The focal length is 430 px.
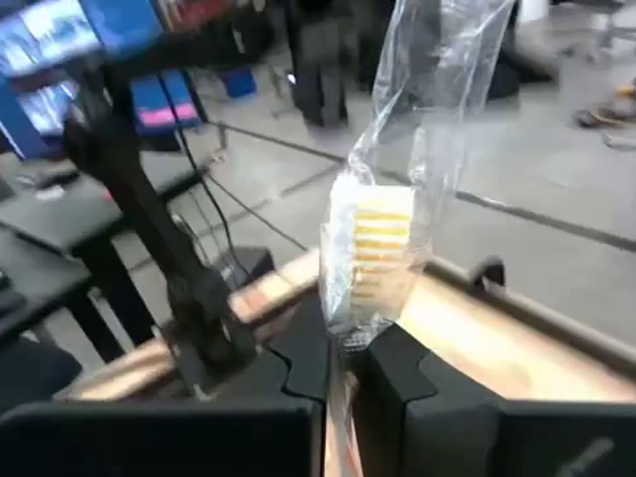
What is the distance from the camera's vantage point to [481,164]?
9.942 feet

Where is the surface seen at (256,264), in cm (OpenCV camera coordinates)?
(-31.9, 13.2, 219.5)

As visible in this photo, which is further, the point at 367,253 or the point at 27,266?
the point at 27,266

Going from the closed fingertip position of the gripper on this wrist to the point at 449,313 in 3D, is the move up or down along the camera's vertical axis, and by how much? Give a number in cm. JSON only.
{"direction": "down", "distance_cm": 9.6}

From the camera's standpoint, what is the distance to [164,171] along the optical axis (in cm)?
114.7

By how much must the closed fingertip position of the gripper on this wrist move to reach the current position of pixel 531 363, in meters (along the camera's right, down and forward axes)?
(0.268, 0.141, 0.452)

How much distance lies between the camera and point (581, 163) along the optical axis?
2.743 m

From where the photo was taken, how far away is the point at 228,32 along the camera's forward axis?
0.340 metres

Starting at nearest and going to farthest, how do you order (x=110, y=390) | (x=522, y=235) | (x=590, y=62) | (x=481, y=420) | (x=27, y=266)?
(x=481, y=420), (x=110, y=390), (x=27, y=266), (x=522, y=235), (x=590, y=62)

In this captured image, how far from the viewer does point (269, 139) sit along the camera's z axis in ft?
15.213

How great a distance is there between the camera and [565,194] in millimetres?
2489

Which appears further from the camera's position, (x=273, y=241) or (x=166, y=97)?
(x=273, y=241)

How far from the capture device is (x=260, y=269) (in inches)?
86.84

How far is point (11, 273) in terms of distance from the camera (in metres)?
0.989

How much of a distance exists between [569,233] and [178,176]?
194.6cm

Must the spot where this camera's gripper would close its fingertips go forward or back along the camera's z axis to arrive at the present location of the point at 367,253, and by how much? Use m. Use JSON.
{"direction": "back", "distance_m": 0.022}

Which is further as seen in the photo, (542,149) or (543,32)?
(543,32)

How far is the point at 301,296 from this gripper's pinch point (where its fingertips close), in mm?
670

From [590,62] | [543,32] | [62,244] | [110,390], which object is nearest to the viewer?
[110,390]

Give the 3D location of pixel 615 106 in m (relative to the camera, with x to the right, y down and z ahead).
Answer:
(2.162, -0.961, 3.231)

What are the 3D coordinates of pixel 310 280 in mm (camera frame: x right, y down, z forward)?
(-15, 78, 807)

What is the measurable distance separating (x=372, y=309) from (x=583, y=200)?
8.939ft

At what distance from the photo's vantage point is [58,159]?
1156 millimetres

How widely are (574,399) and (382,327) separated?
53.5 cm

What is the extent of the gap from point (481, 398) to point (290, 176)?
3.610 meters

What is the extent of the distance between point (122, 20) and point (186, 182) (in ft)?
1.319

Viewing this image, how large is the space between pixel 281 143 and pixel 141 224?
399.4 cm
